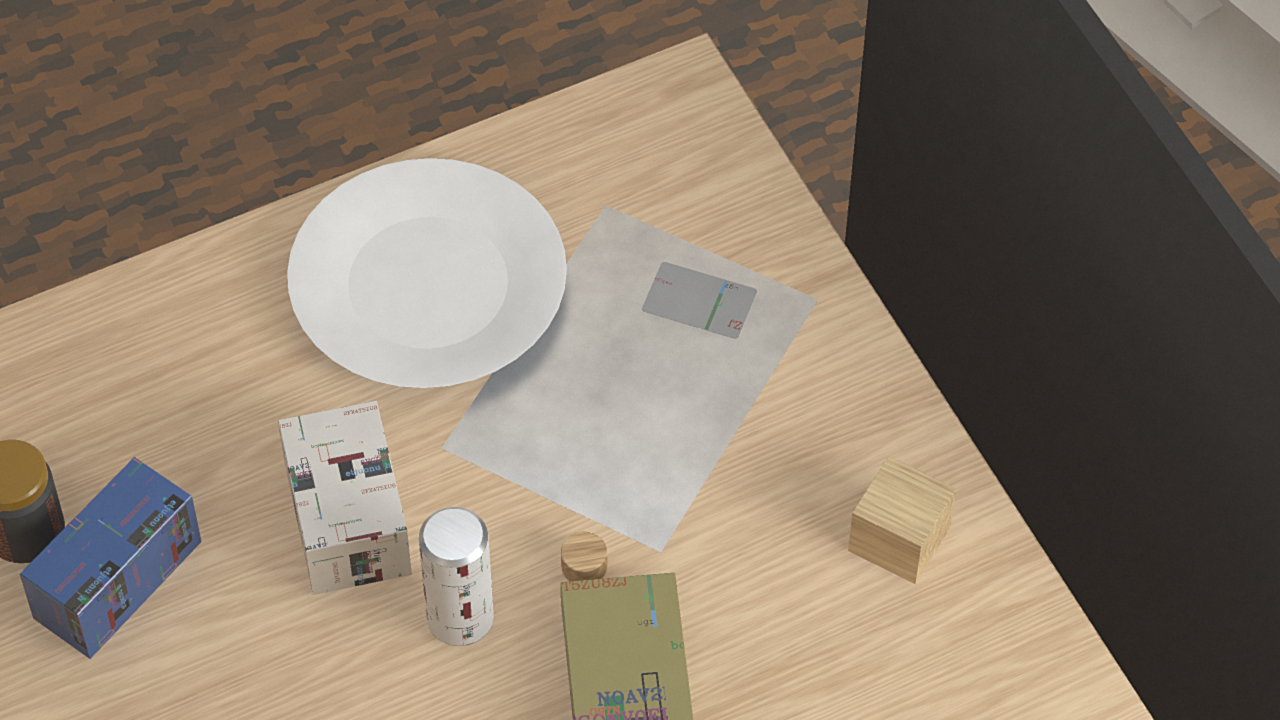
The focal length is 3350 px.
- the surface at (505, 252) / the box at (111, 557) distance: 0.46m
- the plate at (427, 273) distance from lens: 2.84m
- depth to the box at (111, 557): 2.60m
